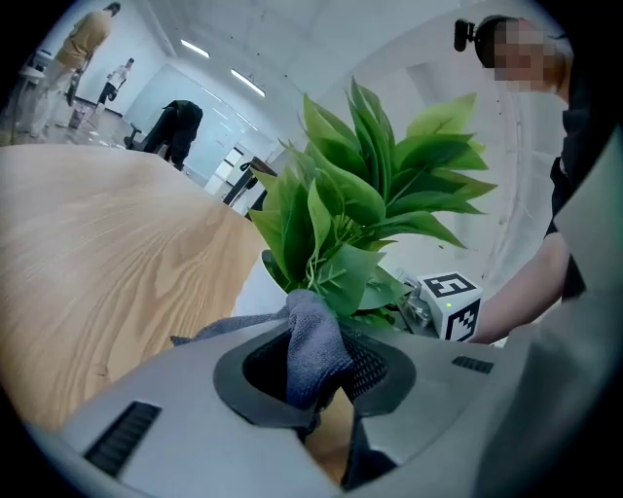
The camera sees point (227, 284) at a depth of 21.0 centimeters.
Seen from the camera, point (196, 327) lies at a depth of 11.8 centimeters.
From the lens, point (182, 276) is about 15.3 centimeters away.
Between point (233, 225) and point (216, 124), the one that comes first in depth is point (233, 225).
